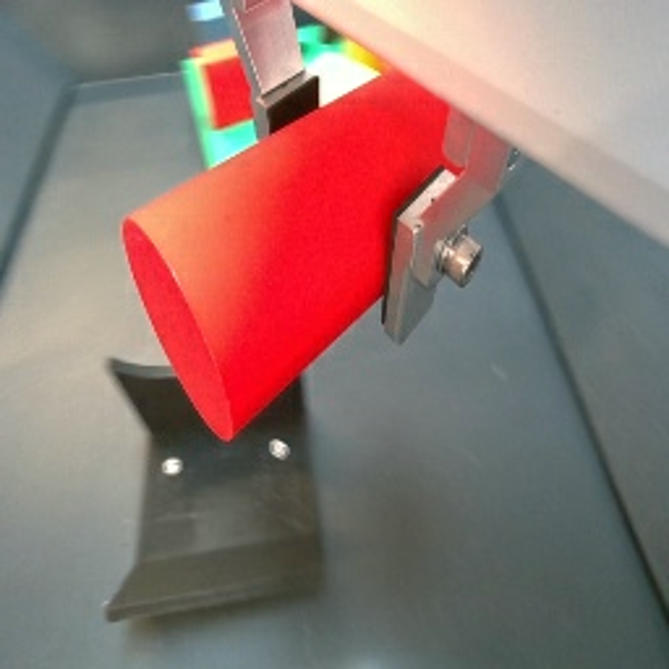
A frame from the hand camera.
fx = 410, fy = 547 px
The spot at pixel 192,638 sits 9.7 inches from the camera.
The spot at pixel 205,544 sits 10.4 inches from the camera.
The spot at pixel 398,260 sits 4.7 inches from the camera.
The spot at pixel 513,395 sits 12.4 inches from the camera.
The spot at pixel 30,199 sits 17.3 inches from the camera.
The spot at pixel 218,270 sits 4.0 inches from the camera.
